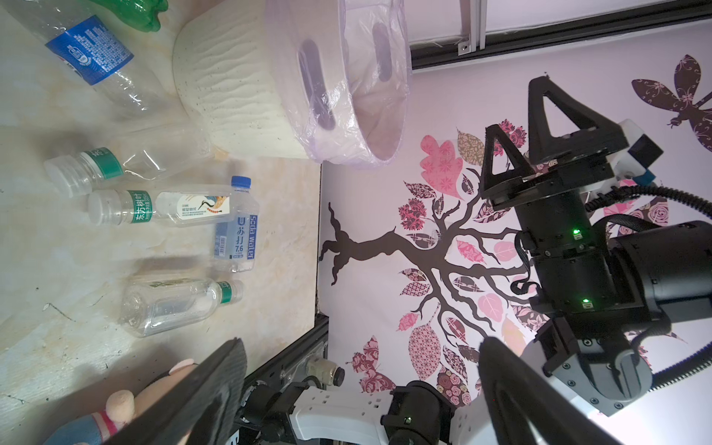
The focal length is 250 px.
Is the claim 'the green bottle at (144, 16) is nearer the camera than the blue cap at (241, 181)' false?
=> no
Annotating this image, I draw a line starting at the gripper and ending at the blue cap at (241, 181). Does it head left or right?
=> left
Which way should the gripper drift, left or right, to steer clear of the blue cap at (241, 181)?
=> right
